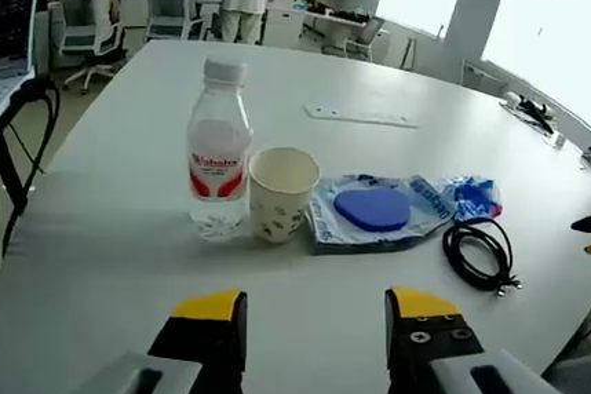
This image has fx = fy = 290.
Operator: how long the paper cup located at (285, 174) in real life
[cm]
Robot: In real life, the paper cup located at (285, 174) is about 9.6 centimeters long.
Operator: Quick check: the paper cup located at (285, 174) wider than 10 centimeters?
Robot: No
